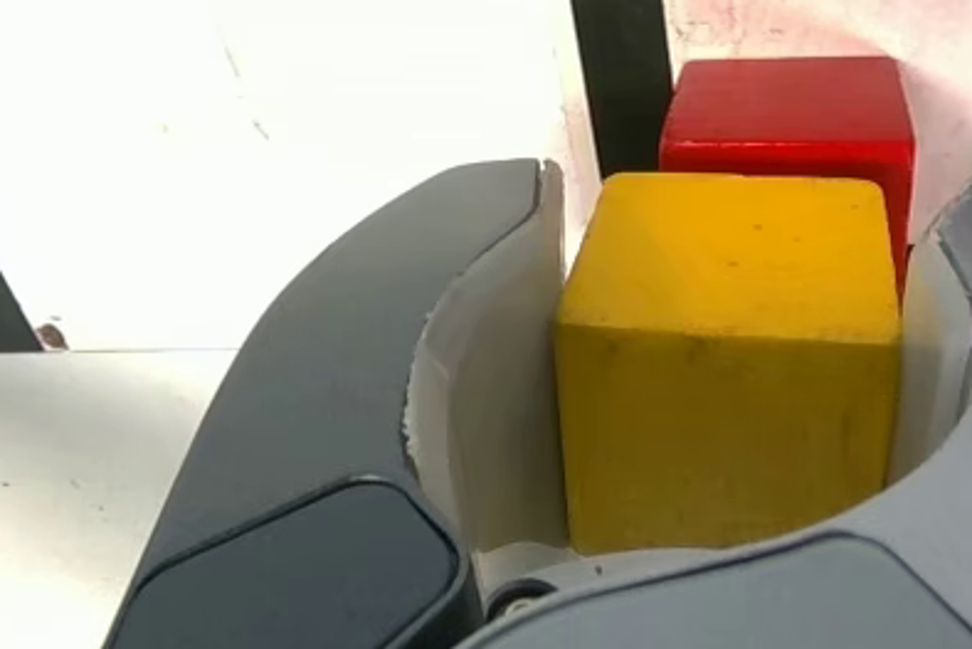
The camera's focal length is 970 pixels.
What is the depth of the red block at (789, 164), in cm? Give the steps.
True span ≈ 4.0 cm
Endpoints: (659, 154), (912, 175)
Span in pixels = sqrt((912 - 659)^2 + (175 - 154)^2) = 254 px
Depth = focal length * true span / span in pixels = 970 * 4.0 / 254 = 15.3 cm
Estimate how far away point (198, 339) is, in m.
0.257
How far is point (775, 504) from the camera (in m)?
0.120
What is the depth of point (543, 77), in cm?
19.9
